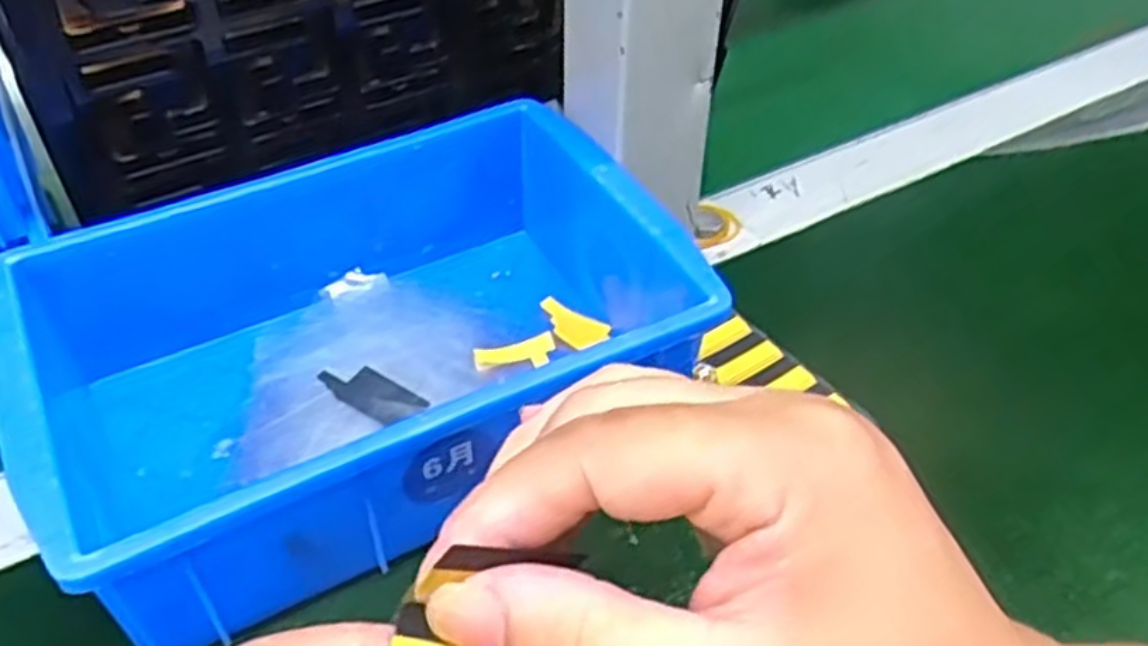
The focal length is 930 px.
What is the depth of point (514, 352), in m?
0.333
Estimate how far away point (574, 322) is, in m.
0.347
